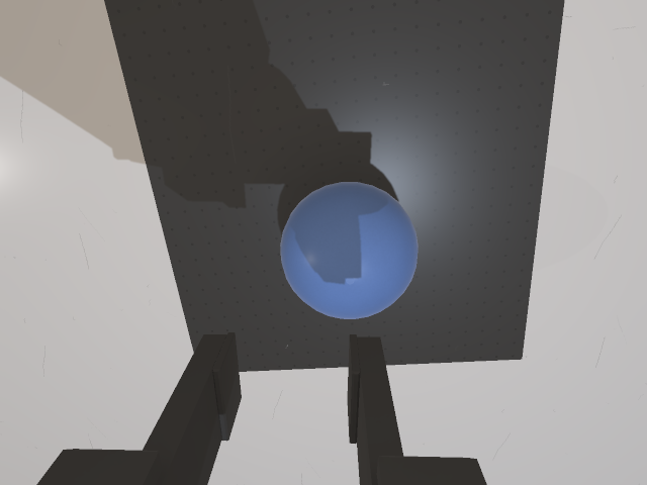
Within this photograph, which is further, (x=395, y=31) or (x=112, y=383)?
(x=112, y=383)

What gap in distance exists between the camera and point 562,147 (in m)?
0.19

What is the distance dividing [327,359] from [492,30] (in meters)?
0.21

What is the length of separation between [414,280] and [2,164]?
0.25 meters

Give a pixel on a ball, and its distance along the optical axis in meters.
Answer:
(349, 250), 0.150 meters

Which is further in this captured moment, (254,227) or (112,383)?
(112,383)

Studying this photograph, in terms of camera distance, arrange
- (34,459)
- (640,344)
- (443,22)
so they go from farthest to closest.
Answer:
1. (34,459)
2. (640,344)
3. (443,22)

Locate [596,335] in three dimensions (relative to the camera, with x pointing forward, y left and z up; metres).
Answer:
(0.233, -0.171, -0.059)

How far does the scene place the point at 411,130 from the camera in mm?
194

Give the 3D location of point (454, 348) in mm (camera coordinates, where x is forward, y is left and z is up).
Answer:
(241, -85, -68)

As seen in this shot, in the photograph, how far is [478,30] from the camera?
6.97 inches

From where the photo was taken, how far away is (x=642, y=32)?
175 millimetres

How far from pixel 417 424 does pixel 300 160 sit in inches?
7.94

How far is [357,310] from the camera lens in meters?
0.16

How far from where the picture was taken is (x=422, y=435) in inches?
10.57

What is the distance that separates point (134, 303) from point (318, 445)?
0.17 metres

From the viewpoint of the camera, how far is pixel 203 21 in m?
0.18

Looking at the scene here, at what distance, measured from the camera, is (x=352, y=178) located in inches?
8.05
